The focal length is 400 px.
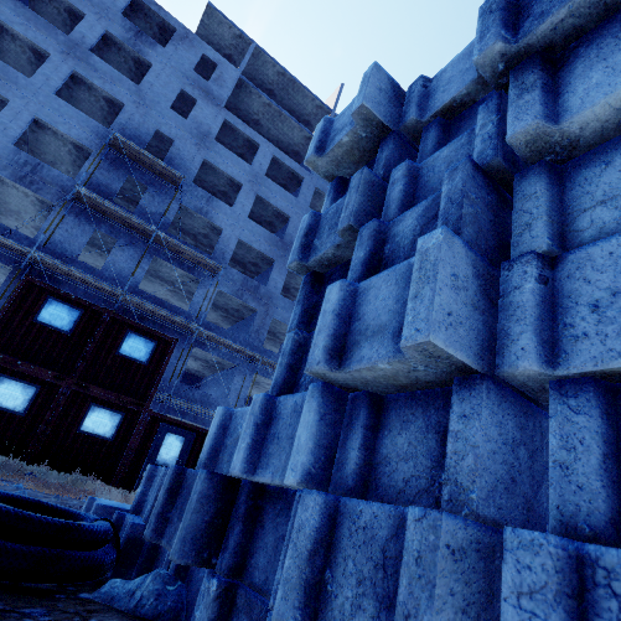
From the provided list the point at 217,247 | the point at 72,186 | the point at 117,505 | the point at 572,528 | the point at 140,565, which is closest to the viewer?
the point at 572,528

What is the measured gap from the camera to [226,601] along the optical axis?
1.50 m

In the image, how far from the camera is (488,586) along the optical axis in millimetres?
859

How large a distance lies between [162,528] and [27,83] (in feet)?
90.8

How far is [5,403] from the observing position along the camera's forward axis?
11.5 m

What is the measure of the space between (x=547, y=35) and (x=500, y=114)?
255mm

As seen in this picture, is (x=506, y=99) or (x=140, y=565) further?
(x=140, y=565)

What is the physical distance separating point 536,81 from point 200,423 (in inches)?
906

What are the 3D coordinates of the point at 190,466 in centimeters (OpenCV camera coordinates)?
(-414, 544, 1369)

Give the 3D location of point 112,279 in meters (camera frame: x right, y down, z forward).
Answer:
(-10.46, -1.59, 21.68)

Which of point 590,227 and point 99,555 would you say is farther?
point 99,555

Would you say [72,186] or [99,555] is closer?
[99,555]

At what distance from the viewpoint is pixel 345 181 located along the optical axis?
2580mm

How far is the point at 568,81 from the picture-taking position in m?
1.27

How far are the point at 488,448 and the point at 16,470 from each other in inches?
429

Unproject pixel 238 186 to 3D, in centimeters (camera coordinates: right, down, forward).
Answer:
(-506, -879, 2914)

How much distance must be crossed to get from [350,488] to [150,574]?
135cm

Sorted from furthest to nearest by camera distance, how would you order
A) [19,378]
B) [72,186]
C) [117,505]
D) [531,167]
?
[72,186], [19,378], [117,505], [531,167]

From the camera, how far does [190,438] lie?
45.8 feet

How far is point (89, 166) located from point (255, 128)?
1699 centimetres

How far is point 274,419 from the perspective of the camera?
177cm

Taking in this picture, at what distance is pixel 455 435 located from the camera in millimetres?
1043

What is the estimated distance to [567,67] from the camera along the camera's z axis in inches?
51.4
